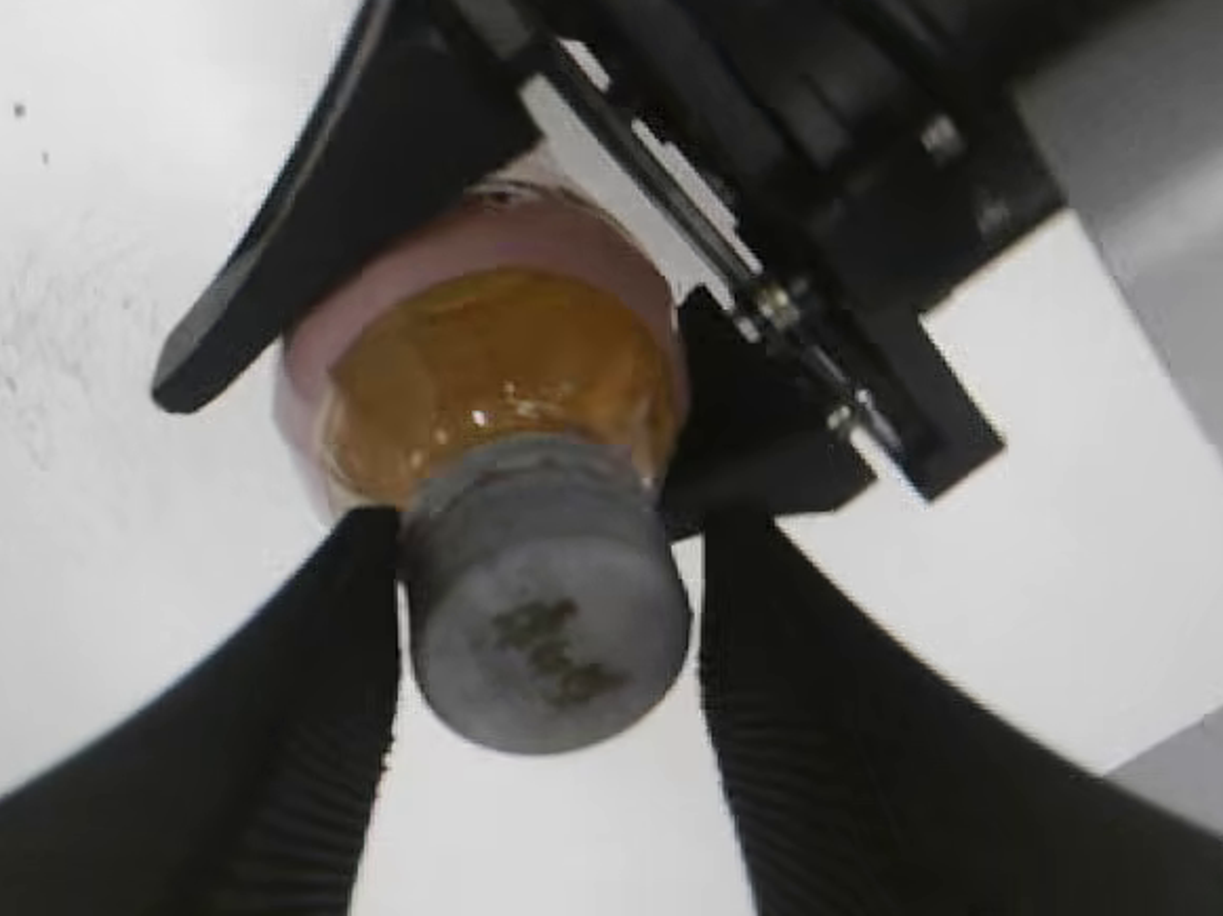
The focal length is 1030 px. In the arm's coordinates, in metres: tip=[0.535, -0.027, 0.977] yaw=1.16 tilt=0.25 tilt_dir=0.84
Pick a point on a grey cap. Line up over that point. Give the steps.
Grey cap: at (548, 632)
Going straight down, the gripper lands at: (558, 588)
Gap right in the image ≈ -0.006 m
Gap up in the image ≈ 0.012 m (as if seen from straight overhead; perspective puts the point's pixel below the landing spot)
Image right, in the arm's axes = (cos(yaw), sin(yaw)) = (cos(1.16), sin(1.16)) = (0.399, 0.917)
Image up, in the arm's axes = (-sin(yaw), cos(yaw)) = (-0.917, 0.399)
Move = gap right × image right + gap up × image up = -0.006 × (0.399, 0.917) + 0.012 × (-0.917, 0.399) = (-0.013, -0.001) m
New position = tip + move = (0.535, -0.027) + (-0.013, -0.001) = (0.522, -0.028) m
Length of the move = √((-0.013)² + (-0.001)²) = 0.013 m
Lined up before moving (within 0.02 m)? 0.013 < 0.02, so yes
